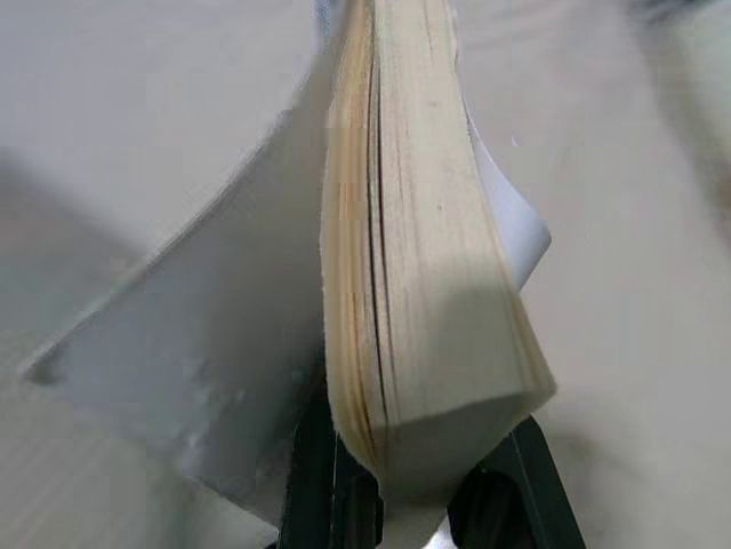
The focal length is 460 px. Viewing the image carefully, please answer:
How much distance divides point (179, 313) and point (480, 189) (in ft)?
0.164

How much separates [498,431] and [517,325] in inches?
0.56

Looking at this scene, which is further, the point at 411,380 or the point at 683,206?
the point at 683,206

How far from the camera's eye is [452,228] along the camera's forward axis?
6.7 cm

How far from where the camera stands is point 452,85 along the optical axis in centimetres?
8.2

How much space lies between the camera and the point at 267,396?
0.077 m

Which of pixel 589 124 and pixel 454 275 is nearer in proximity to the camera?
pixel 454 275

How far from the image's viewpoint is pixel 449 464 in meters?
0.065

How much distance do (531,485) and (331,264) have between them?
0.041 metres

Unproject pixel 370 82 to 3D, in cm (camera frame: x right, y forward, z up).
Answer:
(0.1, 7.8, 3.2)

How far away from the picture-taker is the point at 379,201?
6.9 centimetres

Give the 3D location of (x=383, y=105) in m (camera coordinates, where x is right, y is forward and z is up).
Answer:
(0.003, 0.077, 0.027)

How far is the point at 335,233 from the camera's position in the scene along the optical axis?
2.60 inches

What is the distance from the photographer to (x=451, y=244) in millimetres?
66

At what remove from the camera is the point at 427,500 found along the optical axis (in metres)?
0.071

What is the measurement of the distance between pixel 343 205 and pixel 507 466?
44mm

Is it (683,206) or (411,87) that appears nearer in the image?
(411,87)

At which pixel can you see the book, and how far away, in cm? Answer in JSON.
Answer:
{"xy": [423, 287], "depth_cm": 6.3}
